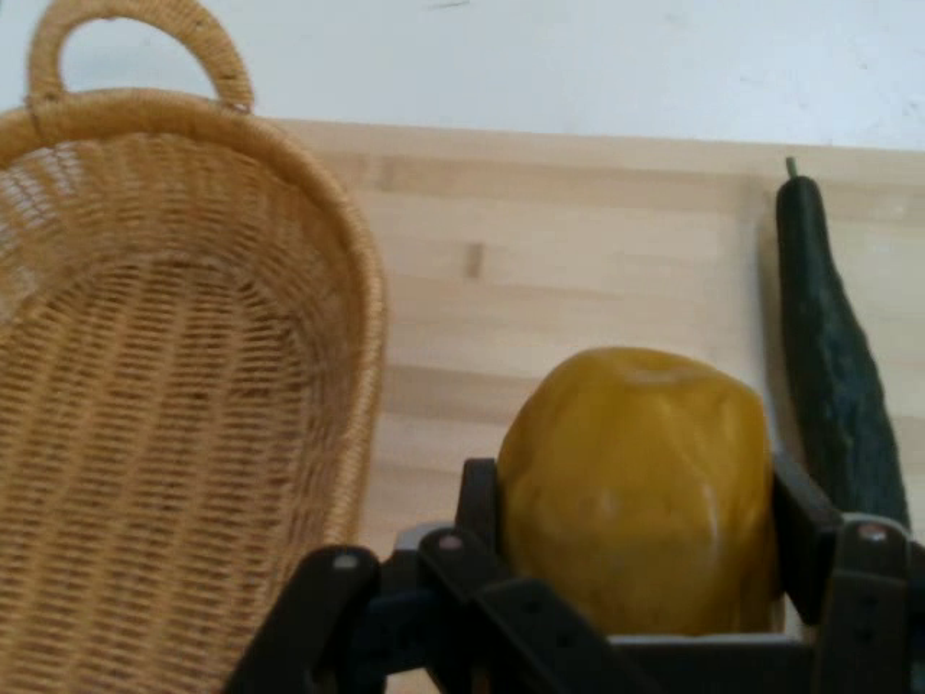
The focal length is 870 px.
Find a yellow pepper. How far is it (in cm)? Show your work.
Location: (636, 483)
Opposite edges: (500, 498), (770, 484)
Apparent size = sqrt((770 - 500)**2 + (498 - 484)**2) = 270 px
Real size ~ 4.9 cm
Depth = focal length * real size / apparent size = 870 * 4.9 / 270 = 15.8 cm
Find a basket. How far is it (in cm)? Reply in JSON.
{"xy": [158, 420], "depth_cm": 39.9}
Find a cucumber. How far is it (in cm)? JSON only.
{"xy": [837, 378], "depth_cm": 34.1}
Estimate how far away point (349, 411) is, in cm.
31.8
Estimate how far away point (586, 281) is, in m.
0.418
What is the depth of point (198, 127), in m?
0.398
